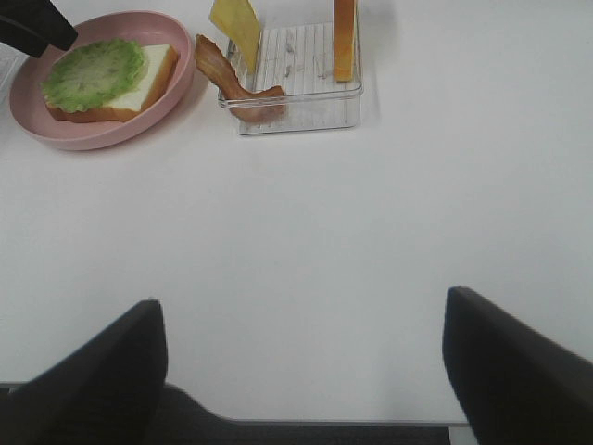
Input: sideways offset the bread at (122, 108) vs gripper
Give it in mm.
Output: left 167 mm
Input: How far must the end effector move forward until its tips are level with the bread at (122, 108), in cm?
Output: around 37.6 cm
